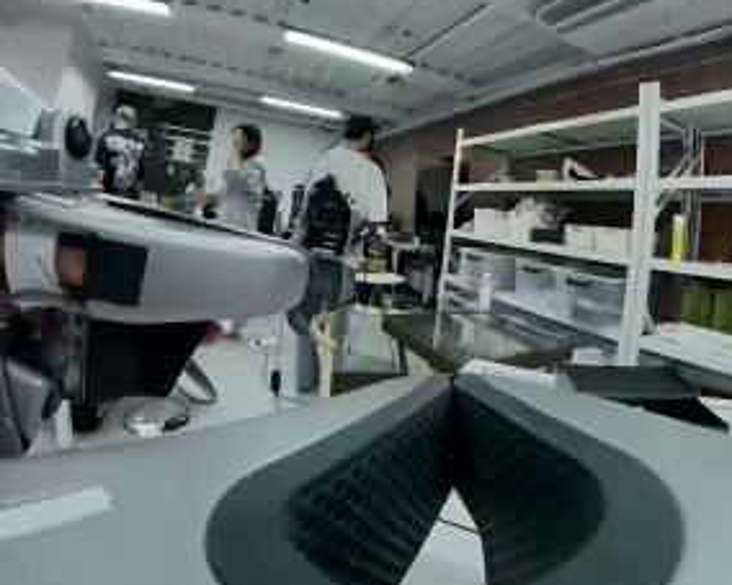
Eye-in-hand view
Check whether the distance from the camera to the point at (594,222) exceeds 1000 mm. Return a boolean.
true
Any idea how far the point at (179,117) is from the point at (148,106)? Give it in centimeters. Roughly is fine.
58 cm
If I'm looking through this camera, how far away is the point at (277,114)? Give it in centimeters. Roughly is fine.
566 cm
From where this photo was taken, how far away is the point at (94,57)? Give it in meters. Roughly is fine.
4.64 m
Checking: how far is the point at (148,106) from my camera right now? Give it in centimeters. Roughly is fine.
550 cm
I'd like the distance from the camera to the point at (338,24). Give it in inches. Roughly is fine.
129 in
